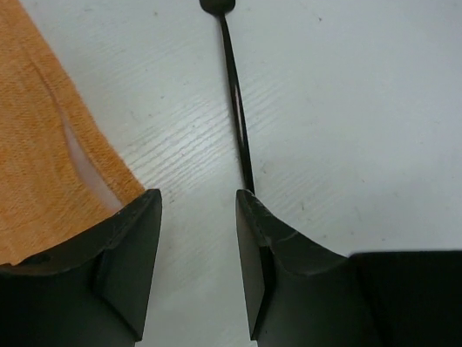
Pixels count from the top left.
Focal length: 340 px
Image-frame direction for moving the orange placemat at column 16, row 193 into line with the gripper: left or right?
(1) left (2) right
2
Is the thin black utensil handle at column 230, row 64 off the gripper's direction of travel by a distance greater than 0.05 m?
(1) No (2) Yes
1
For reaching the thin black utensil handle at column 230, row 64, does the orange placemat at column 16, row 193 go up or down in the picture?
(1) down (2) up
2
